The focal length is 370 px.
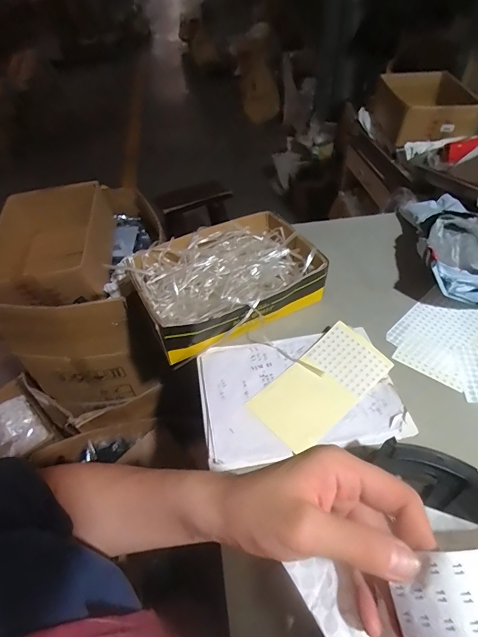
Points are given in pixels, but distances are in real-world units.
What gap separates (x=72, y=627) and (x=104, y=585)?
65mm

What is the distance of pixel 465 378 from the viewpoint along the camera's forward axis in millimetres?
642

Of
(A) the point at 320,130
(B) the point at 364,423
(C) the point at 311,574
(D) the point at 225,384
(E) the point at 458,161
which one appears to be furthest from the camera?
(A) the point at 320,130

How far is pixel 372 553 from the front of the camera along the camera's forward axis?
0.675 feet

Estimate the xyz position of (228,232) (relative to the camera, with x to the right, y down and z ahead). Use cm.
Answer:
(-2.2, -18.6, 79.9)

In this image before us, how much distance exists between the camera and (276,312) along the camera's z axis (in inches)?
28.53

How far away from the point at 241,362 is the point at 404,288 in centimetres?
55.6

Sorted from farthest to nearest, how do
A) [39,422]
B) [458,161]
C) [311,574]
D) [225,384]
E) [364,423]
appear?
[39,422] → [458,161] → [225,384] → [364,423] → [311,574]

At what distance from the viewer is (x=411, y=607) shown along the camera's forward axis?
20.3 centimetres

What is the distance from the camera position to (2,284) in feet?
2.69

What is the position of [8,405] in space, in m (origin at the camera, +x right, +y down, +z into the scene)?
(-0.766, 0.289, 1.233)

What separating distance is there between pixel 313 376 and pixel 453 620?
460 mm

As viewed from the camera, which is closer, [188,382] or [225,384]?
[225,384]

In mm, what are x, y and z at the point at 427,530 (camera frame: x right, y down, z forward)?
(107, 120, 210)

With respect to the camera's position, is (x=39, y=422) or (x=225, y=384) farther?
(x=39, y=422)

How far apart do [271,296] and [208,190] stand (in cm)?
112.4

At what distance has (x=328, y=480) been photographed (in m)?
0.23

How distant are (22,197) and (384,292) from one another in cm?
91.9

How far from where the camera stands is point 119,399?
3.339ft

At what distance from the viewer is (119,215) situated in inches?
42.63

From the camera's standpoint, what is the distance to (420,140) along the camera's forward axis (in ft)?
3.78

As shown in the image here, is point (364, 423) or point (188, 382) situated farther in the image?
point (188, 382)

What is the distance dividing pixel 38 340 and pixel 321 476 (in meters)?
0.82
